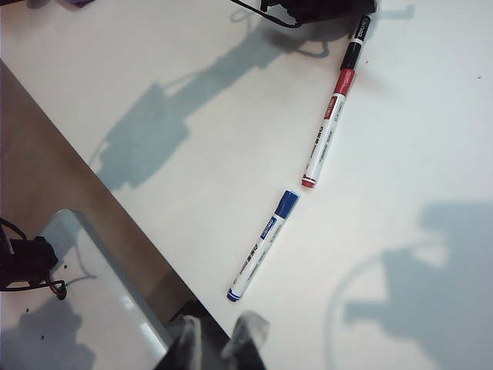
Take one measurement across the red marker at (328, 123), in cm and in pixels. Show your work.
Physical size ≈ 20.9 cm
Endpoints: (307, 186), (366, 15)
Apparent size = √((366 - 307)² + (186 - 15)²) = 181 px
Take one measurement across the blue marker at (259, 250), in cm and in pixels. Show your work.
Physical size ≈ 14.5 cm
Endpoints: (231, 300), (292, 193)
Apparent size = √((292 - 231)² + (300 - 193)²) = 123 px
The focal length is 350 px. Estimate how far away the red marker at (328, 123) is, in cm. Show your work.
Depth = focal length · physical size / apparent size = 350 · 20.9 / 181 = 40.4 cm
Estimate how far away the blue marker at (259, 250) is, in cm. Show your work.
Depth = focal length · physical size / apparent size = 350 · 14.5 / 123 = 41.3 cm
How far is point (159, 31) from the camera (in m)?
0.532
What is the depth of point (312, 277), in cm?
39.3
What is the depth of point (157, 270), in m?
1.365
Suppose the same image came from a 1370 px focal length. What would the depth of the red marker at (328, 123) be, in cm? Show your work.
Depth = focal length · physical size / apparent size = 1370 · 20.9 / 181 = 158.2 cm
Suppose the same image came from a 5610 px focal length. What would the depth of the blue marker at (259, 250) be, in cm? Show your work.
Depth = focal length · physical size / apparent size = 5610 · 14.5 / 123 = 661.3 cm
